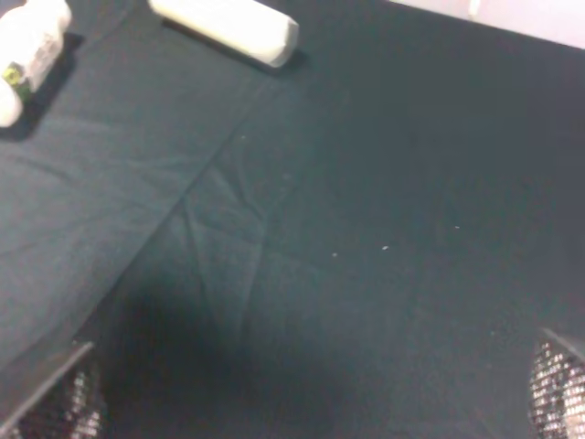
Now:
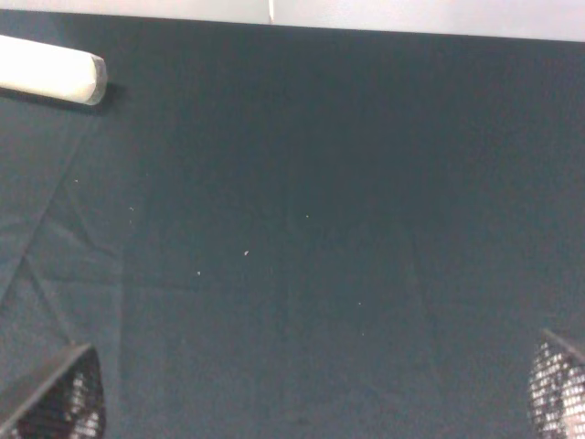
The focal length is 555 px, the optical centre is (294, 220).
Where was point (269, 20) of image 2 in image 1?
[468, 16]
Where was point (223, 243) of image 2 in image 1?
[365, 232]
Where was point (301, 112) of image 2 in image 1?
[478, 116]
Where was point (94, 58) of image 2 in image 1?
[290, 22]
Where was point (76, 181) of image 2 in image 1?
[243, 137]
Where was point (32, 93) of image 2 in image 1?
[223, 45]
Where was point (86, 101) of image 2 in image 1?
[270, 62]
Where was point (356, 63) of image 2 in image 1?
[554, 77]
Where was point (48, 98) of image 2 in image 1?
[237, 52]
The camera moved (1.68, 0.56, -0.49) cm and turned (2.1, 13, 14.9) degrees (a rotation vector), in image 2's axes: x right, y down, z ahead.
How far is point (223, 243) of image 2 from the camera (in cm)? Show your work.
In image 1: (365, 232)
Lens distortion: small
Without the rotation = (365, 232) rotated by (-2.1, -13, -14.9) degrees = (243, 250)
Shift in x = 243 - 223 = 20 px
Pixels from centre = 243 - 294 = -51 px
Depth = (focal length * move right - pixels from centre * move ahead) / shift = (555 * 1.68 - (-51) * (-0.49)) / 20 = (932.4 - 24.99) / 20 = 907.41 / 20 = 45.4 cm
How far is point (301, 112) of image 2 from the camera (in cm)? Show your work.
In image 1: (478, 116)
Lens distortion: small
Without the rotation = (478, 116) rotated by (-2.1, -13, -14.9) degrees = (318, 115)
Shift in x = 318 - 301 = 17 px
Pixels from centre = 318 - 294 = 24 px
Depth = (focal length * move right - pixels from centre * move ahead) / shift = (555 * 1.68 - 24 * (-0.49)) / 17 = (932.4 - (-11.76)) / 17 = 944.16 / 17 = 55.5 cm
